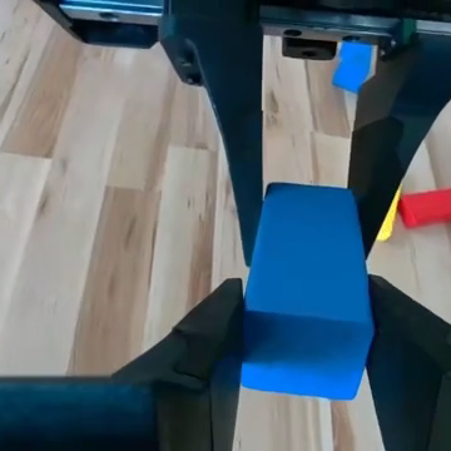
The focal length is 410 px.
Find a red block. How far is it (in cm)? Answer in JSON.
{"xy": [441, 206], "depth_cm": 38.2}
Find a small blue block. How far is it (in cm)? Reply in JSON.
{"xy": [352, 70], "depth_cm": 43.6}
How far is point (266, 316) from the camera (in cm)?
8.9
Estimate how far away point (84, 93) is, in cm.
36.1
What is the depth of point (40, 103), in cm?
34.5
